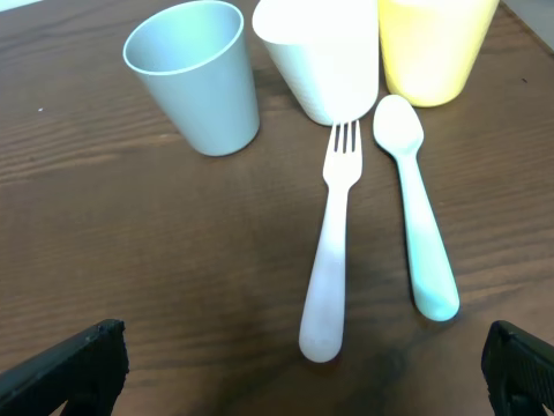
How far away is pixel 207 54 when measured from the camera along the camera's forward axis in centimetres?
27.8

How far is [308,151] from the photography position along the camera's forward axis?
0.885ft

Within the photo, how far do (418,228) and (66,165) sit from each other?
0.277 metres

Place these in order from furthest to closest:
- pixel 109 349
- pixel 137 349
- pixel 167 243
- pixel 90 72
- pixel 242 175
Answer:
pixel 90 72
pixel 242 175
pixel 167 243
pixel 137 349
pixel 109 349

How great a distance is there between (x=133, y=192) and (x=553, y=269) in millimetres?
272

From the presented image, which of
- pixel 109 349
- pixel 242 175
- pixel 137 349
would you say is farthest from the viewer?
pixel 242 175

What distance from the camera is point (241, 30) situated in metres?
0.229

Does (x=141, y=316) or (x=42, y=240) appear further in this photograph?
(x=42, y=240)

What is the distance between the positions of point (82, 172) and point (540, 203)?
325mm

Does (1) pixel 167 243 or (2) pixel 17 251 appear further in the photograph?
(2) pixel 17 251

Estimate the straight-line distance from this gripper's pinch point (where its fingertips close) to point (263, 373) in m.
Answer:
0.108

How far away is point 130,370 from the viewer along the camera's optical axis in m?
0.206

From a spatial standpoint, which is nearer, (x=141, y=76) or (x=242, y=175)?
(x=141, y=76)

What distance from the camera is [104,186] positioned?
291 millimetres

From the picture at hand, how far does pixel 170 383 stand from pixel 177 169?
0.151 m

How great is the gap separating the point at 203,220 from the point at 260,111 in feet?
0.349

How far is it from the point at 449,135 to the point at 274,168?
0.124 m

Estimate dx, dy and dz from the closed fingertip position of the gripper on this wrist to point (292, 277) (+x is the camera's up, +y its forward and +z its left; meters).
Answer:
(-0.006, 0.122, -0.005)

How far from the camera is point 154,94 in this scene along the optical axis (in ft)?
0.773

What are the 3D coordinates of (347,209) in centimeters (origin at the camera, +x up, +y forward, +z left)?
(-0.1, 23.5, -4.5)

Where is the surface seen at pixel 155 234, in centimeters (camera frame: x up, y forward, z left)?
(-1.7, 25.6, 8.1)

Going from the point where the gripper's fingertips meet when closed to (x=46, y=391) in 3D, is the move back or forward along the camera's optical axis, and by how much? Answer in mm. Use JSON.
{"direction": "back", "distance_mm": 23}

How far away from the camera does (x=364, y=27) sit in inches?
8.45

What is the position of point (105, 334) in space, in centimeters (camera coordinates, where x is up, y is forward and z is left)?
(-3.0, 9.0, 4.0)

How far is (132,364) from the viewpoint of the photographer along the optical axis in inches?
8.15

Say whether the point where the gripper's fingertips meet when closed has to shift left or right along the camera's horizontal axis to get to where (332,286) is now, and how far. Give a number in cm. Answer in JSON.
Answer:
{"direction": "right", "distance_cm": 2.6}

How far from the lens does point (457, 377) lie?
0.558ft
